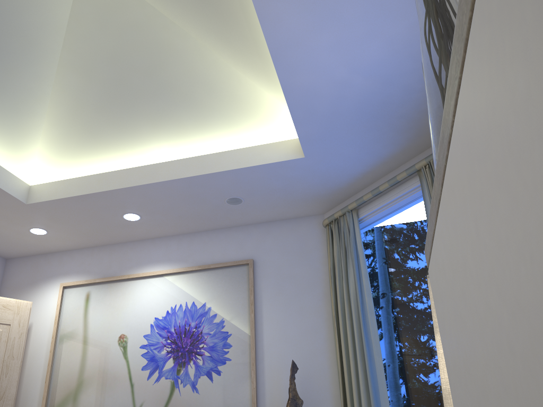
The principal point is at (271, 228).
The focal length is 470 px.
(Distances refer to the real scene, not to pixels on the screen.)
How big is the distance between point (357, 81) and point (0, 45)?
6.70 ft

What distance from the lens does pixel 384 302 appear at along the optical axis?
3030 mm

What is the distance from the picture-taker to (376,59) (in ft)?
7.13

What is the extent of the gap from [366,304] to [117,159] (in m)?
1.97

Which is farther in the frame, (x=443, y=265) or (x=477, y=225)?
(x=443, y=265)

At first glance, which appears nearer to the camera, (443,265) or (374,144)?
(443,265)

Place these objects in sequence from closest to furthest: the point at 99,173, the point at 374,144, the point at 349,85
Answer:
the point at 349,85 → the point at 374,144 → the point at 99,173

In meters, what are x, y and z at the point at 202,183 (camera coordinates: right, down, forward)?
(-0.46, -0.30, 3.14)

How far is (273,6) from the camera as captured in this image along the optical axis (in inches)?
74.1

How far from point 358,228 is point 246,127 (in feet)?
3.32

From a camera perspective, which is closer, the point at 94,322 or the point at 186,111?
the point at 186,111

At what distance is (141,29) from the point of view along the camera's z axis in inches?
110

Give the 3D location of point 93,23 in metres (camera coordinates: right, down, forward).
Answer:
(-1.06, -1.23, 2.80)

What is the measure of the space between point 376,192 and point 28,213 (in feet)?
8.18

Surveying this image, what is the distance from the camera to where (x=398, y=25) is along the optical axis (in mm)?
1999

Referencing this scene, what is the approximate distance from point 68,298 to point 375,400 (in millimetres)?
2589

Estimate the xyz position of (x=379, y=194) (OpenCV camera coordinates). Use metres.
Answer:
(0.71, -0.23, 3.07)

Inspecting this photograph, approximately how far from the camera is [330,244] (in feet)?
11.1

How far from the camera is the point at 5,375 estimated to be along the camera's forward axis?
3491 mm

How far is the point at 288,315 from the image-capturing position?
3.39 meters

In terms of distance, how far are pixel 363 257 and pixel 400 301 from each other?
0.38m

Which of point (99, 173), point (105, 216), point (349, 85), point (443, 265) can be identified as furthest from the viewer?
point (105, 216)

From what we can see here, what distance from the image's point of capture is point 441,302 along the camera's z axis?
0.53 m
